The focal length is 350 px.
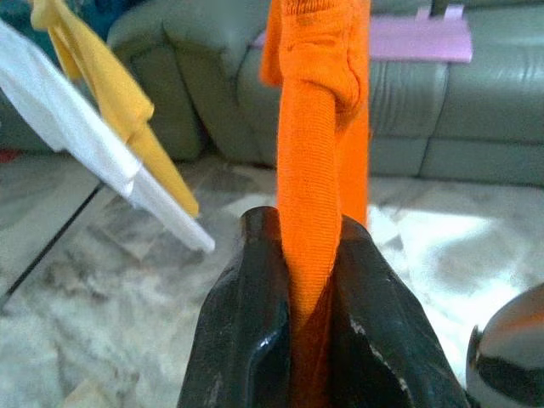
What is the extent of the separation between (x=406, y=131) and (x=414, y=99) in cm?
9.2

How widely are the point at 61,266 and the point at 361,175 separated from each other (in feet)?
3.949

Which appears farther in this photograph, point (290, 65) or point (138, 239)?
point (138, 239)

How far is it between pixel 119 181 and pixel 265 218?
682 millimetres

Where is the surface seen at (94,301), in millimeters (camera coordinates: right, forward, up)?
(-510, 969, -279)

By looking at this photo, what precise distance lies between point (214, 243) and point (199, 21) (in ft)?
2.001

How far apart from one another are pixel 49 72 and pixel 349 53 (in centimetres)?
67.5

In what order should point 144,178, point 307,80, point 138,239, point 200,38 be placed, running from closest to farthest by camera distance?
1. point 307,80
2. point 144,178
3. point 200,38
4. point 138,239

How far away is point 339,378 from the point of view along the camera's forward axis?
6.2 cm

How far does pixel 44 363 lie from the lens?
34.47 inches

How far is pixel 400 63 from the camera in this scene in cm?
86.2

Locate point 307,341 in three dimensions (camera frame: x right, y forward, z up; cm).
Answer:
(0.6, 6.5, -2.6)

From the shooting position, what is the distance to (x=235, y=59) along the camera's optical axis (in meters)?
0.925

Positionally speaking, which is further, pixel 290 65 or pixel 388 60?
pixel 388 60

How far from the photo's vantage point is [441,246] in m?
0.958

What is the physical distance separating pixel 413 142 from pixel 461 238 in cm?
30.3

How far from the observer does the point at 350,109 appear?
85 mm

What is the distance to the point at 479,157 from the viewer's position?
0.989 meters

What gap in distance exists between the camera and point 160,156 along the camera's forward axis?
0.838 meters

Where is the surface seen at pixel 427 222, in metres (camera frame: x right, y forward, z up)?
(0.451, 1.017, -0.058)

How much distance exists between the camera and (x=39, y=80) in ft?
1.984

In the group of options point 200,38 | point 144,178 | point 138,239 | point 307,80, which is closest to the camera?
point 307,80

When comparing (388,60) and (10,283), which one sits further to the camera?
(10,283)
